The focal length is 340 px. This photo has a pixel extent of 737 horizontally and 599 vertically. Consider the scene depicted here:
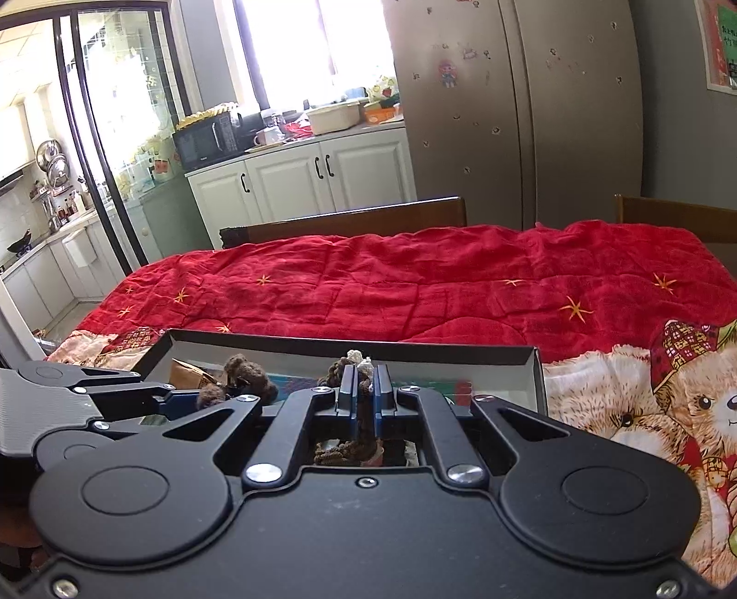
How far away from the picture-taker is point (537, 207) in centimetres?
113.5

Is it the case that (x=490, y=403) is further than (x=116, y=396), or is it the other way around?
(x=116, y=396)

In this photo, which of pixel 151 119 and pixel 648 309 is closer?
pixel 648 309

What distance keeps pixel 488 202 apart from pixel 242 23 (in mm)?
1949

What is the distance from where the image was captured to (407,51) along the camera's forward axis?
0.944 meters

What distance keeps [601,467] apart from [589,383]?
0.184 meters

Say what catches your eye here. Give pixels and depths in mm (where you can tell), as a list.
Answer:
- brown clip [240,376]: 202 mm
- box [350,343]

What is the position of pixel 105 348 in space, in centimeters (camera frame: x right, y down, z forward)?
(-35.6, 8.0, 36.4)

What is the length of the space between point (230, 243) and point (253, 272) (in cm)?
22.5

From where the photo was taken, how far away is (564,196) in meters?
1.076

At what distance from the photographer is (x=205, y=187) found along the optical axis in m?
1.830

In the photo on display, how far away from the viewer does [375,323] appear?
12.06 inches

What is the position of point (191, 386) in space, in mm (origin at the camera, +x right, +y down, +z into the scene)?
(-128, 71, 222)

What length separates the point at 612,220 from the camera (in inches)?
41.55

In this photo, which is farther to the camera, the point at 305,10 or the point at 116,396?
the point at 305,10

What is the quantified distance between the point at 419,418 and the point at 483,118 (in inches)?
46.61

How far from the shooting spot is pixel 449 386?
0.219m

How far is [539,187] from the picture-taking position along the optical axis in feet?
3.579
